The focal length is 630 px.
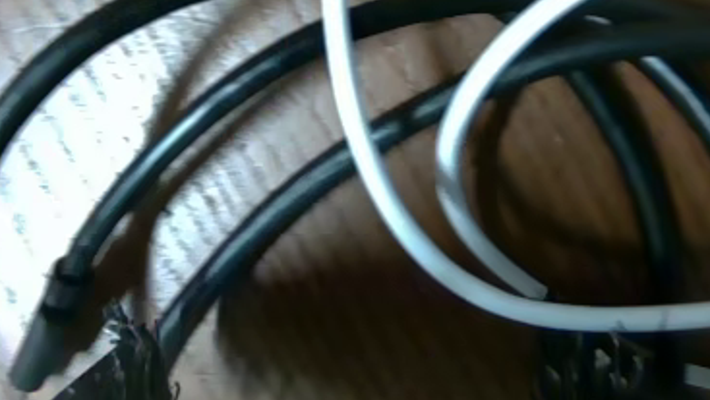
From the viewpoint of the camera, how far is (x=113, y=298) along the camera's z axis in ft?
0.366

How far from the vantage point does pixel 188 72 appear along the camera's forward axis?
0.099 meters

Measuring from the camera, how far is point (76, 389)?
75mm

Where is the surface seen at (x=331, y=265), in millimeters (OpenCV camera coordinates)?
(-4, 11, 104)

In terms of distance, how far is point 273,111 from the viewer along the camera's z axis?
0.324 feet

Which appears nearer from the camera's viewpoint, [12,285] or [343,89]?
[343,89]

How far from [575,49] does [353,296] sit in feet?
0.173

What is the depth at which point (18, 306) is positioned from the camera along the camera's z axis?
115 mm

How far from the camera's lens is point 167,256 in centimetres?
10.8

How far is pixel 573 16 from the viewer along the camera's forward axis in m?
0.078

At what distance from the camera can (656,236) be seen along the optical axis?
91 millimetres

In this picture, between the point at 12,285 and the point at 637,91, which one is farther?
the point at 12,285

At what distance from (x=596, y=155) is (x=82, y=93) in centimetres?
8.3

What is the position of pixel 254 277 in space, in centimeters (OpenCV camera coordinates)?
(-1.7, 1.3, 10.7)

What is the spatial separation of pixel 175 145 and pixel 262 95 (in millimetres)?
17

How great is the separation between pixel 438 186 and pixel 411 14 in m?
0.024

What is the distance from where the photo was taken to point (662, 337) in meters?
0.096

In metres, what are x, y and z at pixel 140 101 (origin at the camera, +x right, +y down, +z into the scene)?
(-0.035, -0.016, 0.102)

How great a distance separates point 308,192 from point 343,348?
30mm

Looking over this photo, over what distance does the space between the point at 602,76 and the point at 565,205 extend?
0.81 inches

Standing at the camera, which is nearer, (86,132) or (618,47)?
(618,47)
